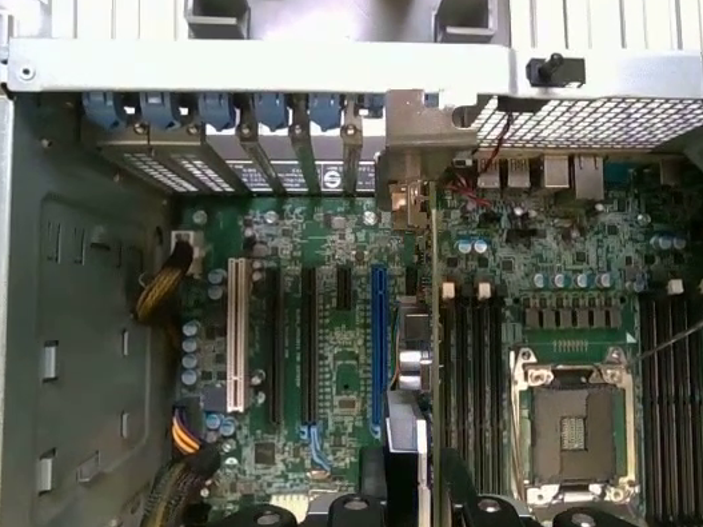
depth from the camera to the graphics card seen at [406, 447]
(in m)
About 0.120 metres

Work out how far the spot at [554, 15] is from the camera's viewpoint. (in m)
About 0.352 metres

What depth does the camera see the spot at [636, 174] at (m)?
About 0.318 metres

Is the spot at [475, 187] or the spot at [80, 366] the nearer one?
The spot at [80, 366]

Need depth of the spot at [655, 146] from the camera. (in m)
About 0.279 metres

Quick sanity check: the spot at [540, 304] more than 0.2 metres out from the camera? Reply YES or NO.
YES

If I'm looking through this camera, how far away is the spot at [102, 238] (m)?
About 0.228 metres

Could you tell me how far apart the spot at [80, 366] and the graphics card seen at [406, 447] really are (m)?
About 0.150 metres

